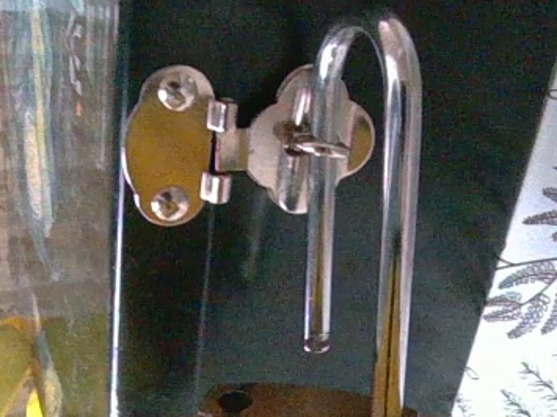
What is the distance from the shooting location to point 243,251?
100 millimetres

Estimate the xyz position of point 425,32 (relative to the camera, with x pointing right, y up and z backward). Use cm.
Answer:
(2.4, 2.9, -10.0)

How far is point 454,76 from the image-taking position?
107 millimetres

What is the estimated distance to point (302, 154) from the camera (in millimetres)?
89

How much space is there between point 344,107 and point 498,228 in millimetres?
58

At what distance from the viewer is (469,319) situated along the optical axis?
13.9 centimetres

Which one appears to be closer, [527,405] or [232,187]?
[232,187]

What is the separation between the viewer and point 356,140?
98 millimetres

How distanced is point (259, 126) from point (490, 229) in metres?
0.064

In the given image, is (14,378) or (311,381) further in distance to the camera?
(14,378)

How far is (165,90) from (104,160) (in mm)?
16

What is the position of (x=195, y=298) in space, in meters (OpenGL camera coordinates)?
(-0.014, -0.015, -0.101)

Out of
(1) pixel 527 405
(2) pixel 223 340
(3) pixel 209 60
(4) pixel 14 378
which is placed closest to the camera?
(3) pixel 209 60

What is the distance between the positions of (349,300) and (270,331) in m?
0.016

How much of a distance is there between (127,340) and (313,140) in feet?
0.146

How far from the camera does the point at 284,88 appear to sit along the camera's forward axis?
3.53 inches

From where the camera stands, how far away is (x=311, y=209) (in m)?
0.092

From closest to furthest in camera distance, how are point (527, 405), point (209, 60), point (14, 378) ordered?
point (209, 60) → point (527, 405) → point (14, 378)

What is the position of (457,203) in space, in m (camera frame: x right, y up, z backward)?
(0.036, 0.001, -0.122)

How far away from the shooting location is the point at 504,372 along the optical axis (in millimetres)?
135

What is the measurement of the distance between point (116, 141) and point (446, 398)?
10.5 cm

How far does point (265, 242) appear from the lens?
10.2 centimetres

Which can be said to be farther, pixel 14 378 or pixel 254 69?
pixel 14 378
